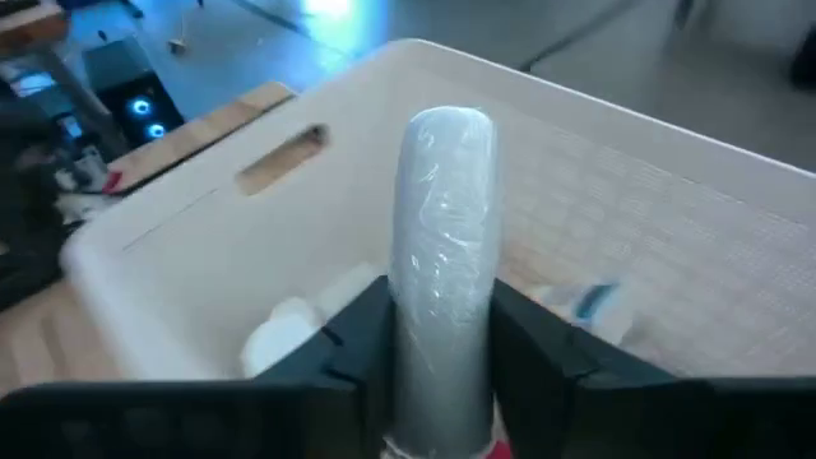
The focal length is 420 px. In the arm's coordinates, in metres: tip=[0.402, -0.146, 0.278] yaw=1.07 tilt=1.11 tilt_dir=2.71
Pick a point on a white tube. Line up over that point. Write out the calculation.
White tube: pixel (441, 230)
Spot straight below the gripper: (445, 298)
Offset right in the image ≈ 0.001 m
Offset up in the image ≈ 0.000 m
Image right, in the arm's axes = (cos(yaw), sin(yaw)) = (cos(1.07), sin(1.07)) = (0.480, 0.877)
Image up, in the arm's axes = (-sin(yaw), cos(yaw)) = (-0.877, 0.480)
Move = offset right · image right + offset up · image up = 0.001 · (0.480, 0.877) + 0.000 · (-0.877, 0.480) = (0.000, 0.001) m
Goal = tip + move = (0.402, -0.146) + (0.000, 0.001) = (0.402, -0.145) m
Distance to move = √(0.000² + 0.001²) = 0.001 m
Already lined up (within 0.02 m)? 0.001 < 0.02, so yes
